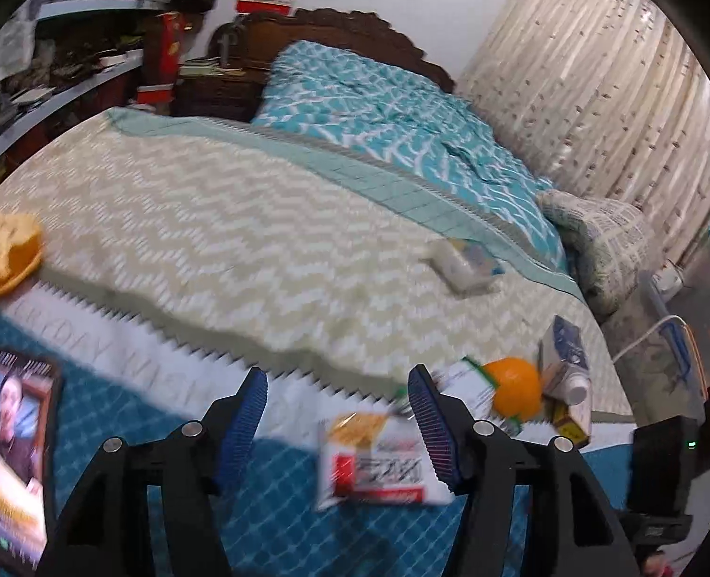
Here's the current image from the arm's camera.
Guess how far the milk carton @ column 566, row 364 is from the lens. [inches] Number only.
9.0
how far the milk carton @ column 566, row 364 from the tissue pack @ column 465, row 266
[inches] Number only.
6.2
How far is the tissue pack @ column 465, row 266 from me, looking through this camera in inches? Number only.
12.2
